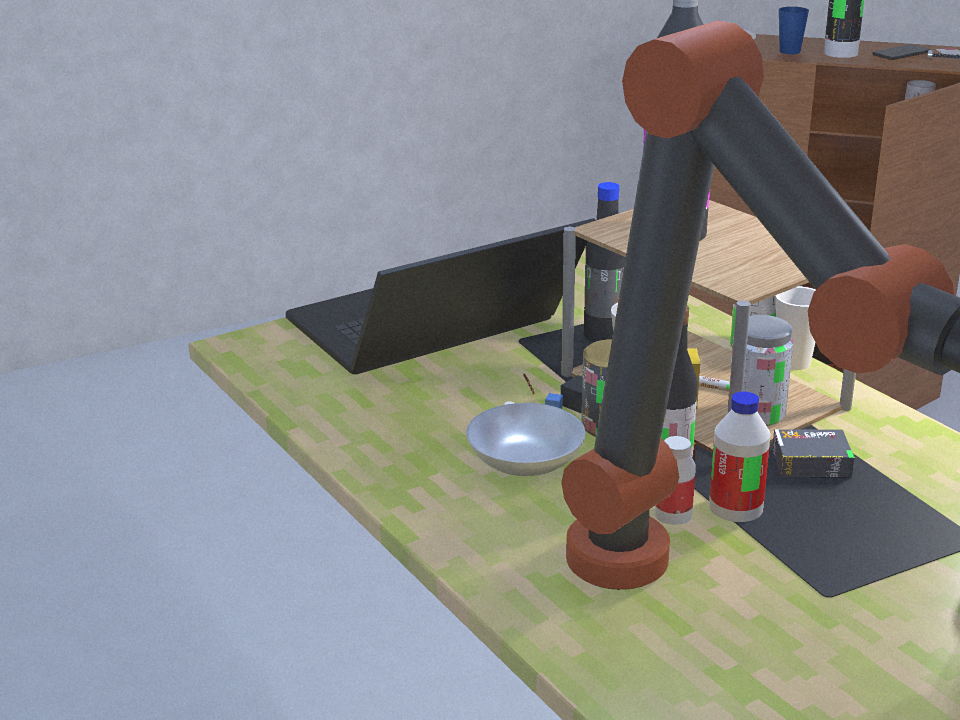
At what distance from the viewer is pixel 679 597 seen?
1.422 meters

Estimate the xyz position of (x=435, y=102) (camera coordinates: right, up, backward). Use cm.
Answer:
(-14.0, 80.9, -421.9)

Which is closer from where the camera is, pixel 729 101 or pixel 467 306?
pixel 729 101

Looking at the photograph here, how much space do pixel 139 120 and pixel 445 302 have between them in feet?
7.408

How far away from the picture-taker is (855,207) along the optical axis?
3839 millimetres

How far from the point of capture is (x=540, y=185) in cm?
452.3

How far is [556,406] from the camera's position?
69.77 inches

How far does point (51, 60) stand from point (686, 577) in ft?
9.179

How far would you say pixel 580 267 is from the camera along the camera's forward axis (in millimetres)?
2214

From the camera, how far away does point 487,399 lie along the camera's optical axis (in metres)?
1.815

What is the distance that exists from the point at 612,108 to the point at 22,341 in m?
2.045

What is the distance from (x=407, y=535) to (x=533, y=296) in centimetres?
54.1

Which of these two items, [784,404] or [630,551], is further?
[784,404]

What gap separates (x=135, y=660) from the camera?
2777 mm

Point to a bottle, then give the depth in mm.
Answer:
[740, 461], 1506 mm

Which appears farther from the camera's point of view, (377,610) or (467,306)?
(377,610)

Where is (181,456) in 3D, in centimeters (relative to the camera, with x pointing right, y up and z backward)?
(-77.9, -25.2, -350.3)

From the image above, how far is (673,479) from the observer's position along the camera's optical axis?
1.429 meters
